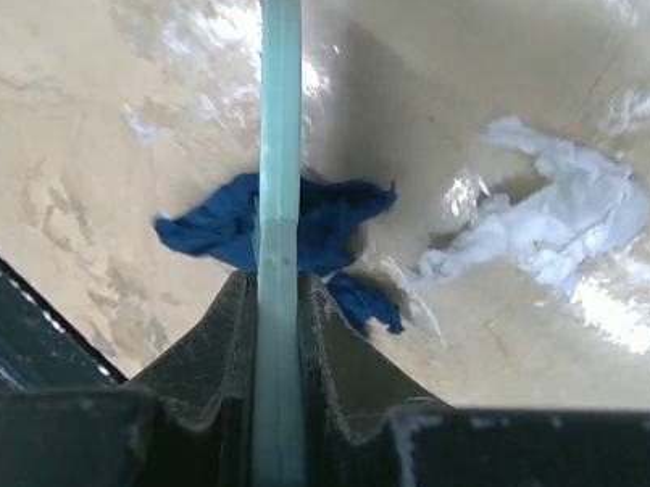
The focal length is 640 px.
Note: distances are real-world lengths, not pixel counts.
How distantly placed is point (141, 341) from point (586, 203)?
0.822 ft

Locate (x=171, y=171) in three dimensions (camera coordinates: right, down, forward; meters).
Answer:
(-0.080, -0.038, 0.327)

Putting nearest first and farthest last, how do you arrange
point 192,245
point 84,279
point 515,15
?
point 515,15
point 192,245
point 84,279

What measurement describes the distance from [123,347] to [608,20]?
0.303m

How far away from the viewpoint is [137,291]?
0.360m

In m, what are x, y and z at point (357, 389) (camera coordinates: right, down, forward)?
(0.004, 0.019, 0.086)

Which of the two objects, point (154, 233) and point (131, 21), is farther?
point (154, 233)

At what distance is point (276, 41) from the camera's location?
0.524ft

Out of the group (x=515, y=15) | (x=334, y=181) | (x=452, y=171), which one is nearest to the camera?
(x=515, y=15)

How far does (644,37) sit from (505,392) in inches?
6.29

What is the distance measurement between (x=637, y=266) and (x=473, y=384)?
0.293 feet

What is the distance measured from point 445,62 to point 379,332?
0.427 feet

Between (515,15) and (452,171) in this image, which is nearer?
(515,15)

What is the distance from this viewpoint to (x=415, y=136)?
0.276 m

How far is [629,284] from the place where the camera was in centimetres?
26.3

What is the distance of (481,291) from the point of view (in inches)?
11.26

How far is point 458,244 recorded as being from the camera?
28.3cm

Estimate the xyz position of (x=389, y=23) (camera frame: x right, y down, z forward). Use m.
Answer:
(0.027, -0.093, 0.265)

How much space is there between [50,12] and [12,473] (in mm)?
350

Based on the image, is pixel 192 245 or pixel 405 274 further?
pixel 192 245

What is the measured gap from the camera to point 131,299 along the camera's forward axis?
1.192 feet

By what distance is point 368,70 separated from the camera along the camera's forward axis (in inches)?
10.79

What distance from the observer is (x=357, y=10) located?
26.8 centimetres
